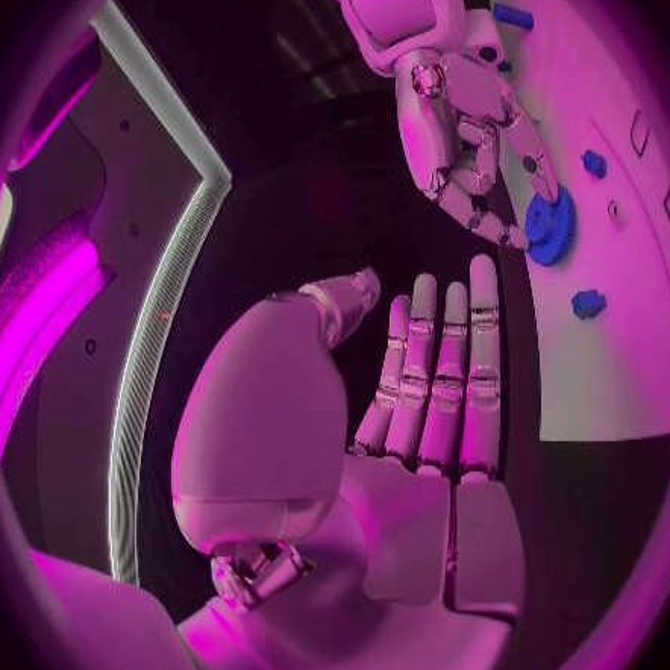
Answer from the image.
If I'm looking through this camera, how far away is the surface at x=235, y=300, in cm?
92.5 centimetres

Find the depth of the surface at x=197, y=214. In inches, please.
46.2 inches

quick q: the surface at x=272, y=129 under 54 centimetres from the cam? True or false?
false

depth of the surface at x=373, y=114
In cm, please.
97.5 centimetres

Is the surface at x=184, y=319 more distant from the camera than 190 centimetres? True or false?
false

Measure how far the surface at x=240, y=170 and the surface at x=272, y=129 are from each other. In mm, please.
401 millimetres

